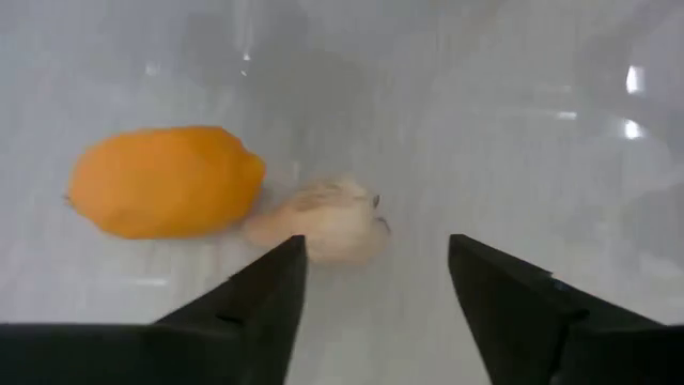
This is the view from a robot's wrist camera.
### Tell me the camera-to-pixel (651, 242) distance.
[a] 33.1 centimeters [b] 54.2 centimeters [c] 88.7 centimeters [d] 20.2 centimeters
d

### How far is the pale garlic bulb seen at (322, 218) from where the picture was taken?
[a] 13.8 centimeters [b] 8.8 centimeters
a

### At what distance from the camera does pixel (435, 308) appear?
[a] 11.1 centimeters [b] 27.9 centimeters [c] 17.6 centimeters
c

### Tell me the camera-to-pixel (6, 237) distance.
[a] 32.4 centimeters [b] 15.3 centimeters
b

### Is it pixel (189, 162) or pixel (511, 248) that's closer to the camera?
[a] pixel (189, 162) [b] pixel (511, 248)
a

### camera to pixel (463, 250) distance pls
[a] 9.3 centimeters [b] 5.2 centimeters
a

